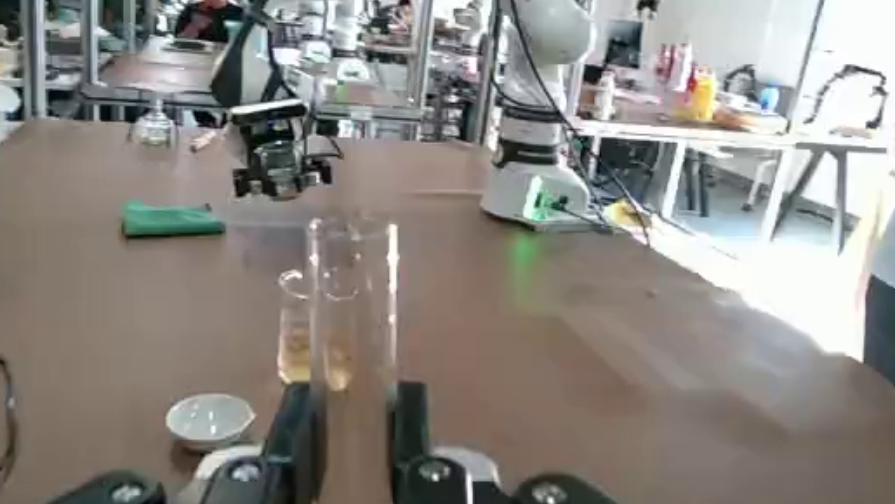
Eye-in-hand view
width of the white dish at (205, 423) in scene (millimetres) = 66
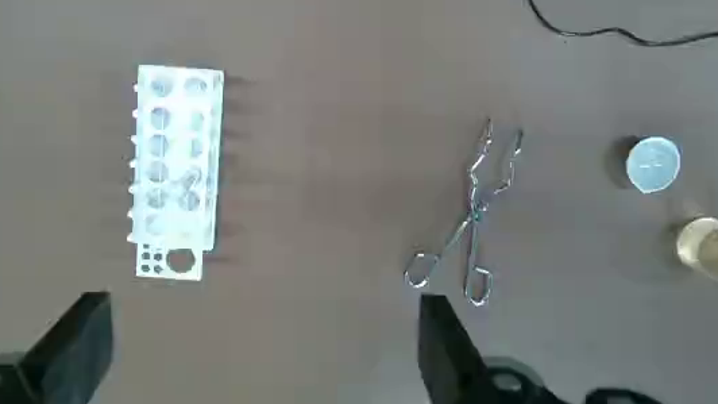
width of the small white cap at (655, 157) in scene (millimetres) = 66
